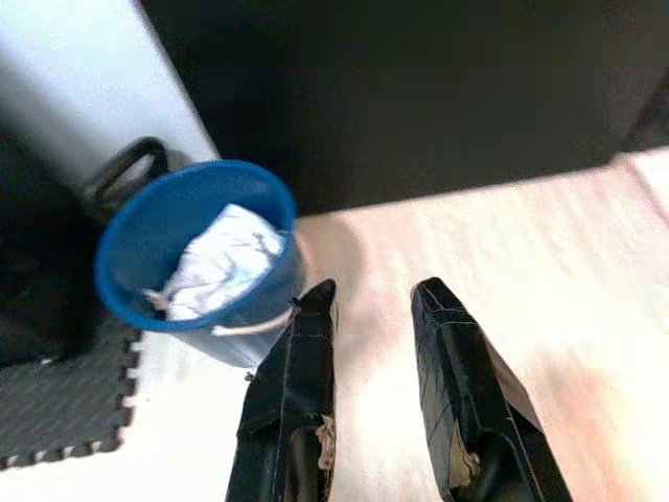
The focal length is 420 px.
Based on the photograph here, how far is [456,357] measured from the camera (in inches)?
2.84

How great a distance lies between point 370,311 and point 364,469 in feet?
0.91

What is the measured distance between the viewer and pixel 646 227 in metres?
0.85

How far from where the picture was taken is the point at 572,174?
94.6cm

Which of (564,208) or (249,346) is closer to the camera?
(249,346)

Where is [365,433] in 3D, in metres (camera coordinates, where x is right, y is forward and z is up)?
(0.049, 0.697, -0.308)

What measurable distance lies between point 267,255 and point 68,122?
54.7 centimetres

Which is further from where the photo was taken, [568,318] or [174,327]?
[568,318]

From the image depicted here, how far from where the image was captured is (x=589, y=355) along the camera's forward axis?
0.72m

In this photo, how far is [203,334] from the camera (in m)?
0.63

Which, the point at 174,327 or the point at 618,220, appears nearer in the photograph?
the point at 174,327

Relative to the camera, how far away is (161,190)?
29.37 inches

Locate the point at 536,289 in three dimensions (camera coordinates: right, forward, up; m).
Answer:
(0.383, 0.805, -0.081)

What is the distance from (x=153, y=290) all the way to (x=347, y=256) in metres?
0.39

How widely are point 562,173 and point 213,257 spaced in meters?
0.78

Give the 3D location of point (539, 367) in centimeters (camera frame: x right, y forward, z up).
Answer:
(34.9, 72.1, -20.6)

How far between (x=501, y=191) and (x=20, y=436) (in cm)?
107.9

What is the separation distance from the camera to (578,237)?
33.66 inches

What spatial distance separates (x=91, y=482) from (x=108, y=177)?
1.793 ft

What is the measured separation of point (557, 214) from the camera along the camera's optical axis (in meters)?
0.89

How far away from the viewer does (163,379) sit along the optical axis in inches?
31.86
